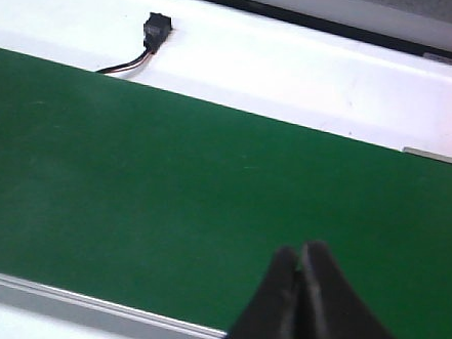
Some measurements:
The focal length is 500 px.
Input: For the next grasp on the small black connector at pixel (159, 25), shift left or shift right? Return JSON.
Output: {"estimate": "left"}
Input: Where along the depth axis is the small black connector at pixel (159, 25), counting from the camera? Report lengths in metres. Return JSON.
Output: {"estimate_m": 0.472}
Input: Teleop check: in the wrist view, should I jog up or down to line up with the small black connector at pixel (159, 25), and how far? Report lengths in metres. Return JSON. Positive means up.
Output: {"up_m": 0.012}
